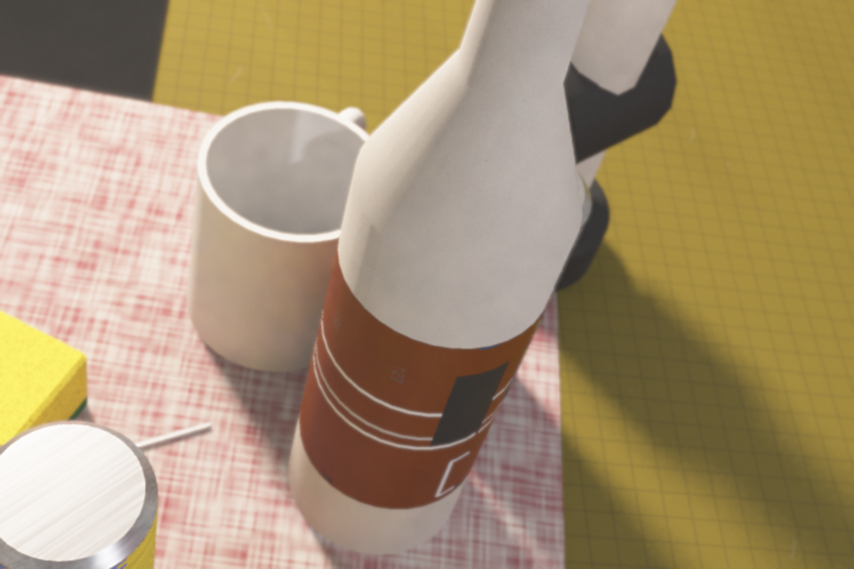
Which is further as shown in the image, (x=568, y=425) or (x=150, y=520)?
(x=568, y=425)

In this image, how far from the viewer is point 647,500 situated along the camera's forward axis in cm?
55.1

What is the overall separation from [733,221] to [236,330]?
30.7 centimetres

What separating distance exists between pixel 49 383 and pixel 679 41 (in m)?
0.483

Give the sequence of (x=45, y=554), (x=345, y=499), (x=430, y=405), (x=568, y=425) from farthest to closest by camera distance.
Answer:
(x=568, y=425)
(x=345, y=499)
(x=430, y=405)
(x=45, y=554)

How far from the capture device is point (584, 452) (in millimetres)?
560

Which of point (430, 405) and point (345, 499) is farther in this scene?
point (345, 499)

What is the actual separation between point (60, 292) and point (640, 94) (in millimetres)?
283

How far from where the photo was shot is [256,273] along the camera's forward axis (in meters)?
0.499

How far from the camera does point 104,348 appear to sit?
0.541 meters

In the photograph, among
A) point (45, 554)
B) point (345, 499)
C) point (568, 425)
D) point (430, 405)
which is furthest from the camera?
point (568, 425)

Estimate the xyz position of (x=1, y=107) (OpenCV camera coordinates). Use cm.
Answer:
(-22.2, -9.3, 62.1)

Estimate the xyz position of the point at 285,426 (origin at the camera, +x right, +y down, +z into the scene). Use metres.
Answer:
(-0.064, 0.064, 0.534)

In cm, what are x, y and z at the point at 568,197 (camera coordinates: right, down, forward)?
(4.4, -2.7, 37.0)

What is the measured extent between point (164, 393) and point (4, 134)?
17.8cm

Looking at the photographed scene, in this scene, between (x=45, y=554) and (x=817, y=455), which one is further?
(x=817, y=455)

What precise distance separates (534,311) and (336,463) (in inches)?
4.52

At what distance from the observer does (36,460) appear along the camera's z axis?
0.352 m

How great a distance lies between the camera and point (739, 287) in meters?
0.651

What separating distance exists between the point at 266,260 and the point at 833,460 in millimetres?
301

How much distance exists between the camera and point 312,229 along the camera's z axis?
1.929 feet

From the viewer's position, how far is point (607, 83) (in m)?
0.523

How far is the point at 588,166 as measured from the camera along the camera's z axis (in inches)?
22.40
